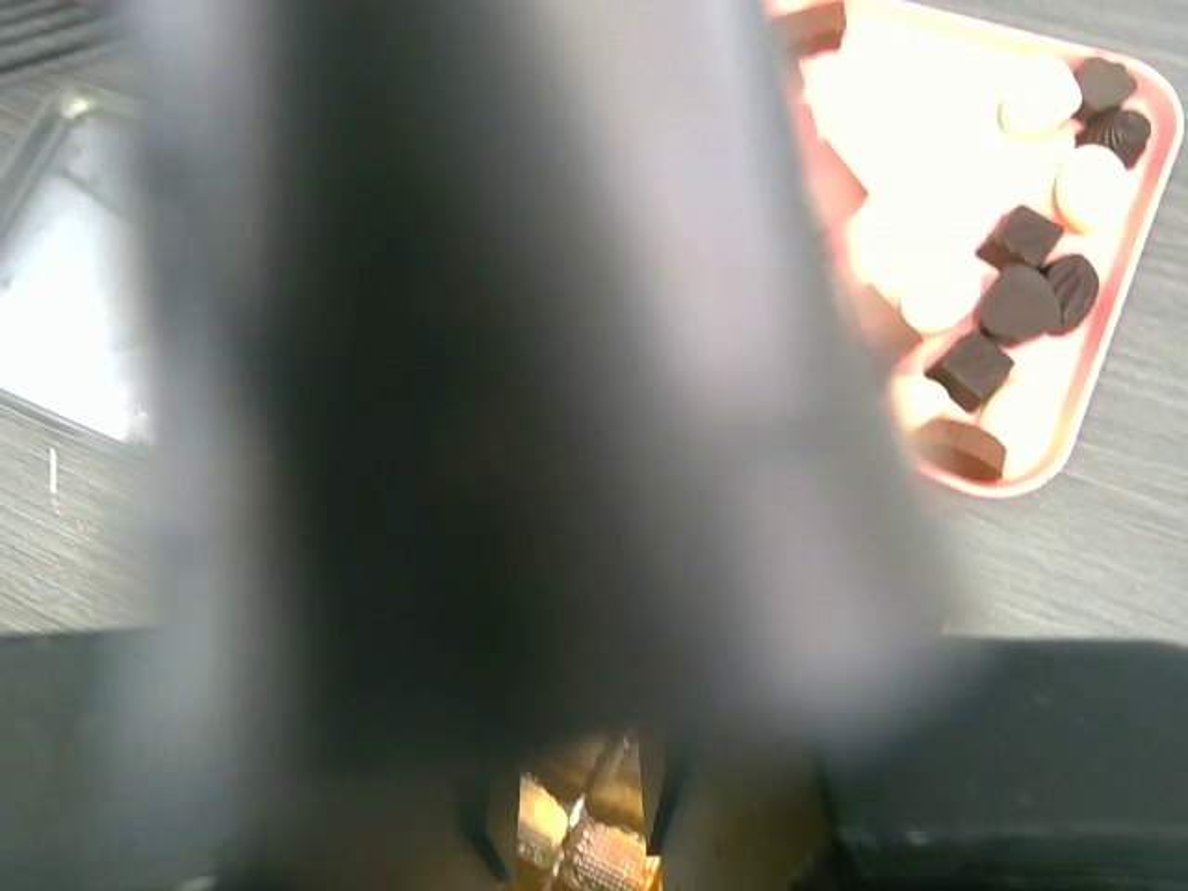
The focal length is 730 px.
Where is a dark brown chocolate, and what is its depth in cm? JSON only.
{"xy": [975, 366], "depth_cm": 30.6}
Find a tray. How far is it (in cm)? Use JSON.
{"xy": [71, 307], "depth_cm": 39.9}
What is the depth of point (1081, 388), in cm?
30.6
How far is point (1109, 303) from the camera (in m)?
0.314
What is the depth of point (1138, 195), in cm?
32.1
